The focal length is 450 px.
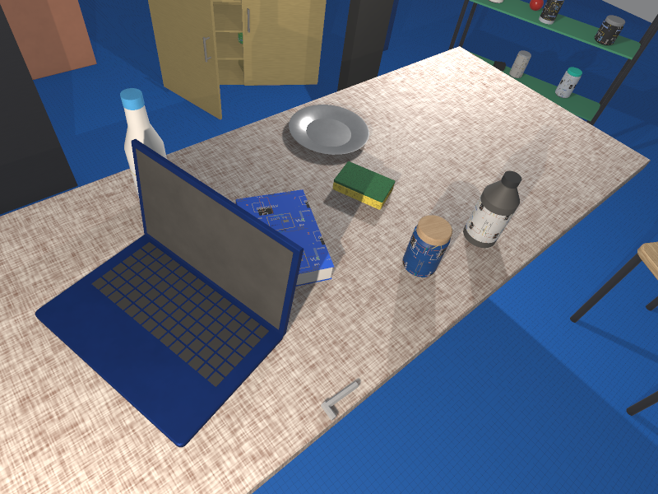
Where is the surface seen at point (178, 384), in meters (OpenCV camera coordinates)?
(-0.206, 0.187, 0.617)

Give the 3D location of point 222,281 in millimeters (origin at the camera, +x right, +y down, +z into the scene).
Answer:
(-165, 54, 700)

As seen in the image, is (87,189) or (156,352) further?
(87,189)

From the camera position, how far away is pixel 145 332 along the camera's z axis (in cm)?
65.9

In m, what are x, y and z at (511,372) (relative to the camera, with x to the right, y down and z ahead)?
(0.671, 0.462, 1.665)

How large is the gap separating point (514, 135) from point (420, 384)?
2.989 ft

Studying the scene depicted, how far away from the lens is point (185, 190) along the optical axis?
2.057ft

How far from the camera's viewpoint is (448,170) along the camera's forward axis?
992 mm

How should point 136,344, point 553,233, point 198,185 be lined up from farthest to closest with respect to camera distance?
point 553,233, point 136,344, point 198,185

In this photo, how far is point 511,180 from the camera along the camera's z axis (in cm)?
75.4

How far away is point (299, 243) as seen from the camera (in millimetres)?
767

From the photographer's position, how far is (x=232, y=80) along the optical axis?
2.637 m

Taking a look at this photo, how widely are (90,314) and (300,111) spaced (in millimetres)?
626

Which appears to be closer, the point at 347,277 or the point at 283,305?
the point at 283,305

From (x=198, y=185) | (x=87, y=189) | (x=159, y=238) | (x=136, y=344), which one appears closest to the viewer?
(x=198, y=185)

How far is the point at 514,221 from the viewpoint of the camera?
0.912m

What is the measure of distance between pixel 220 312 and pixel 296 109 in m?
0.576

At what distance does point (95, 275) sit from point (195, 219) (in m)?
0.201

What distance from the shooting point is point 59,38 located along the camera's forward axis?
2385 mm

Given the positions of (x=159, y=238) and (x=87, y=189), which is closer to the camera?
(x=159, y=238)

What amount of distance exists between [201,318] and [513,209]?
548 millimetres

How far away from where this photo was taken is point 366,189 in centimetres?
88.3

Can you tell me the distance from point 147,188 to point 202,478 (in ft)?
1.353
